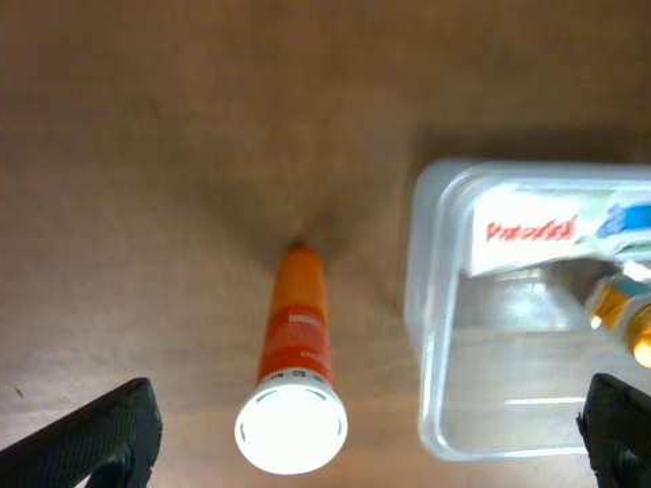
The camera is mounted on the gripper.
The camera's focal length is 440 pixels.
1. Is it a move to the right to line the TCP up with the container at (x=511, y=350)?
Yes.
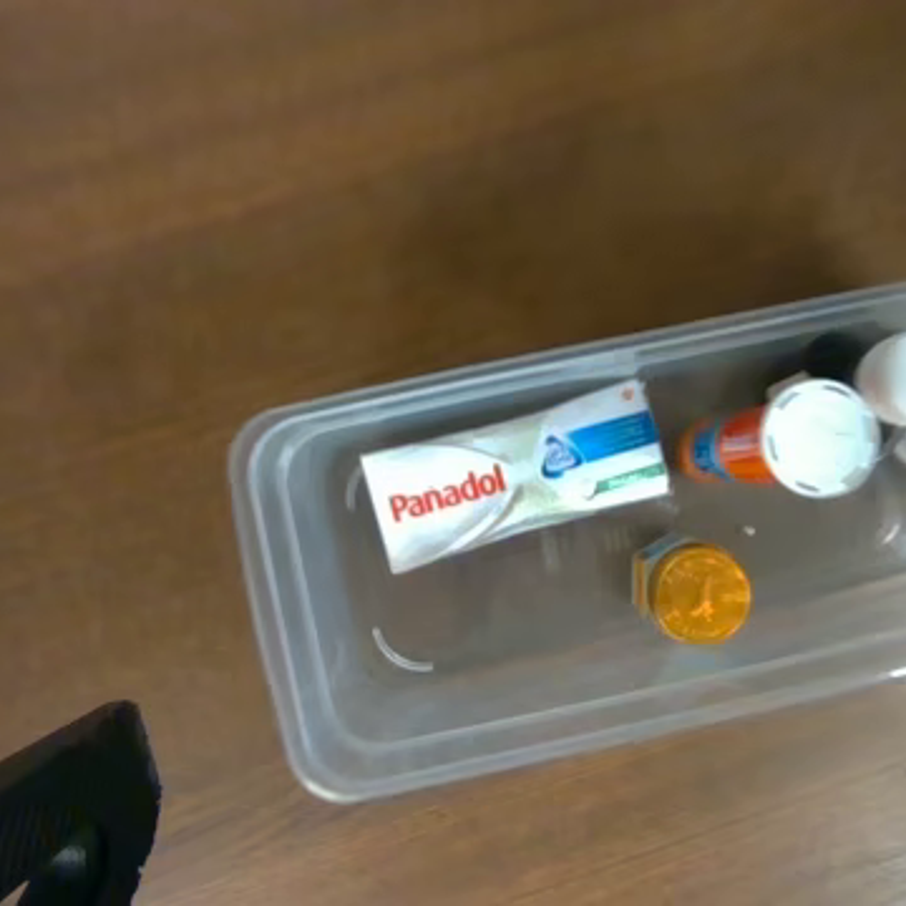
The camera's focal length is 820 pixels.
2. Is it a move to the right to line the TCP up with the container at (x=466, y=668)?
No.
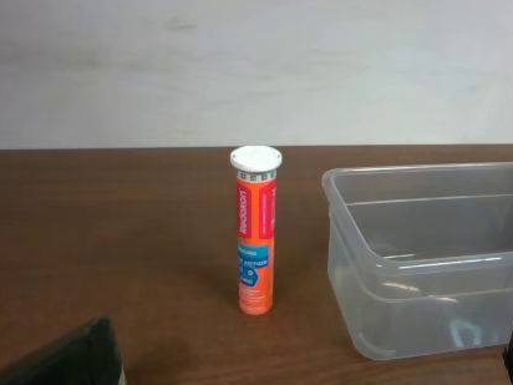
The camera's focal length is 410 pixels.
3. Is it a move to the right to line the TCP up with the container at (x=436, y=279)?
Yes.
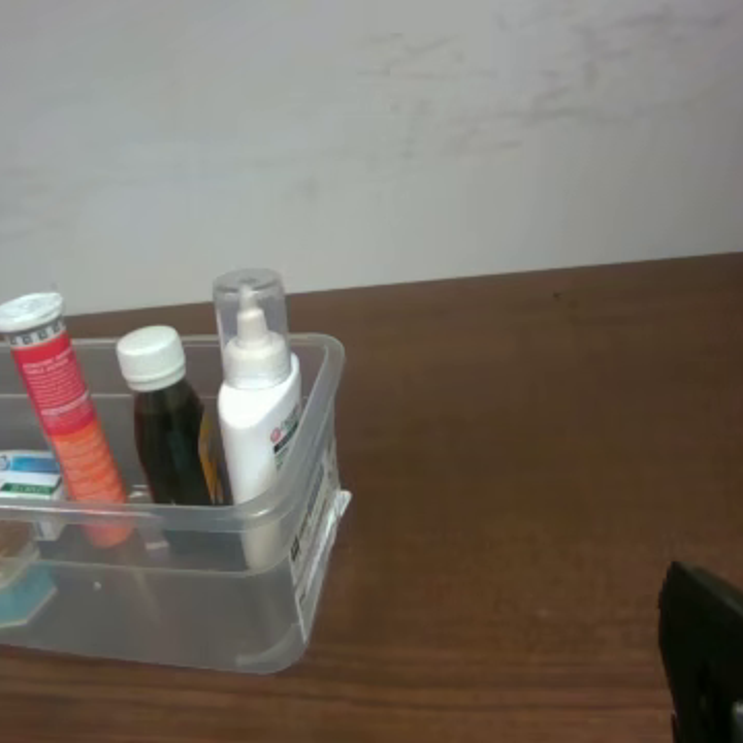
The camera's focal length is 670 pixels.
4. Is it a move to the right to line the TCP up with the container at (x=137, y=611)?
No.
